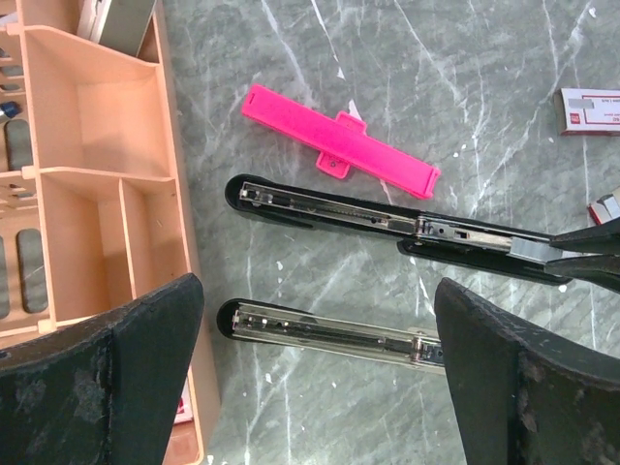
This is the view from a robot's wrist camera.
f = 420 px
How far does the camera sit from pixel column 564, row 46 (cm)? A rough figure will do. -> 37 cm.
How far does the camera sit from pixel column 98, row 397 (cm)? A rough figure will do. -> 9 cm.
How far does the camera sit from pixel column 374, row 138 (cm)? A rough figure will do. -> 34 cm.
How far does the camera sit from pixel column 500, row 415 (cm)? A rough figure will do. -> 9 cm.
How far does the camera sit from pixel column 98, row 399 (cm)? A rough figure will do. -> 9 cm.
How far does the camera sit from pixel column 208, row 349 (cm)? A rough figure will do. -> 29 cm.
